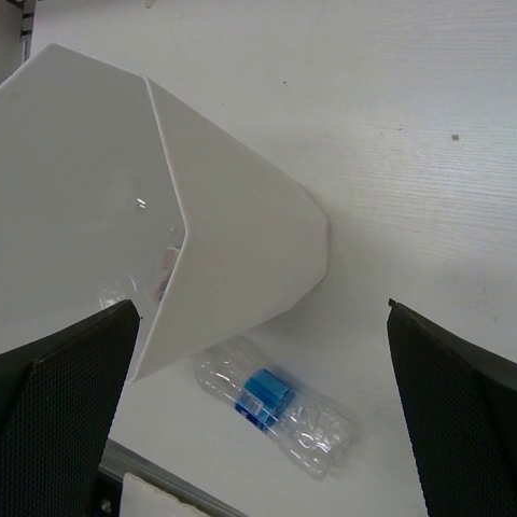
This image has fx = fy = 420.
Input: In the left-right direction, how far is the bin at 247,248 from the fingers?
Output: 1.5 centimeters to the left
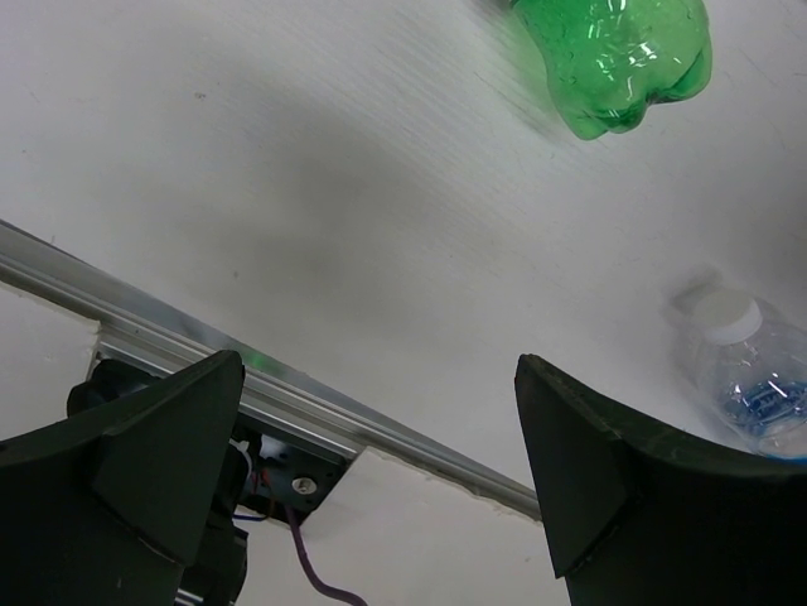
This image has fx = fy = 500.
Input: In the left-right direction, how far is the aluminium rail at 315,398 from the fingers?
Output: 5.4 centimeters to the left
